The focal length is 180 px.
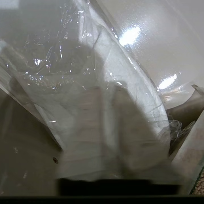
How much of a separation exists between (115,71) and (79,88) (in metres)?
0.03

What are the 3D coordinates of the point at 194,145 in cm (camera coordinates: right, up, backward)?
(8.0, -3.8, -16.3)

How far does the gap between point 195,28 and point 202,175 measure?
144 mm

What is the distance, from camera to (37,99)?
0.513ft

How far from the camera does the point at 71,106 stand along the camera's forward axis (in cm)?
15.8

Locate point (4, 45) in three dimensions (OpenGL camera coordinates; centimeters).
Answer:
(-8.0, 4.6, -14.4)

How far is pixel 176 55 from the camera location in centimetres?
20.3

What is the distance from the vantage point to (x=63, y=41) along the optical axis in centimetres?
14.7

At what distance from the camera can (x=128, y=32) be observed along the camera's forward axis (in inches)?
7.53

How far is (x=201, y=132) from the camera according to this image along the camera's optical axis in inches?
6.83

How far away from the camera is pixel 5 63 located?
0.15 m

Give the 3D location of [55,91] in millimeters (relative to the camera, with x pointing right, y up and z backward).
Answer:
(-40, 8, -153)

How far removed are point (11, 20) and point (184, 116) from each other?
0.20 m

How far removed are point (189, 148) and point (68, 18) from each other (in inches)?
5.85

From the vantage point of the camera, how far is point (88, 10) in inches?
5.66

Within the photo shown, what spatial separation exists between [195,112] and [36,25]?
0.19 m

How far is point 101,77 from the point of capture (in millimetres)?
153

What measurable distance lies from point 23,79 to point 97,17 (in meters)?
0.08
